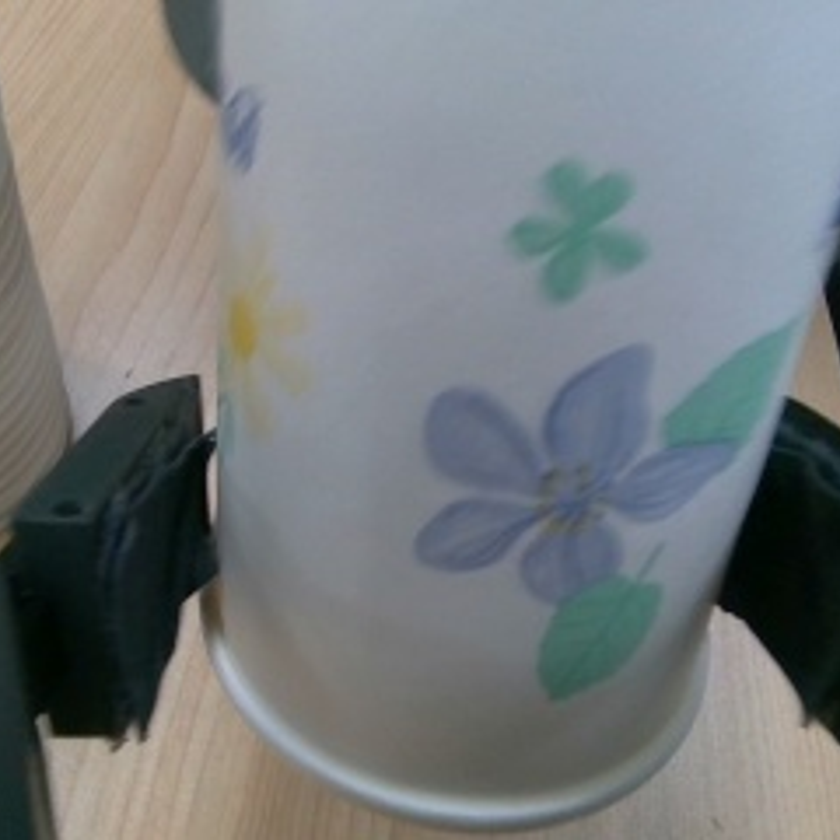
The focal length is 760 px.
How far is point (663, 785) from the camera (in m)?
0.170
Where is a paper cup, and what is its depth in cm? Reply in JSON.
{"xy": [537, 180], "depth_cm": 5.2}
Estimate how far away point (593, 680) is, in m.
0.076
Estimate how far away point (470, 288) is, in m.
0.057
